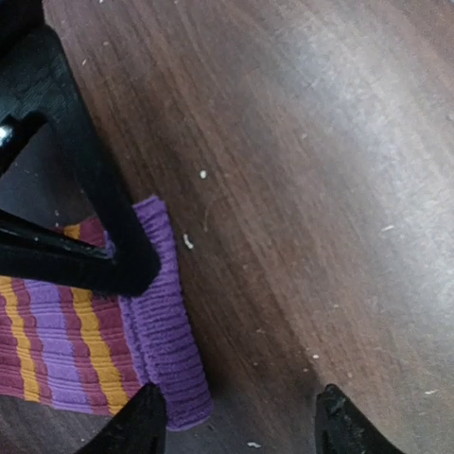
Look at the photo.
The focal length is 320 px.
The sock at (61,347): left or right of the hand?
From what I can see, left.
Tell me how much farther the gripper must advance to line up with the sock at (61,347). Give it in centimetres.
2.4 cm ahead.
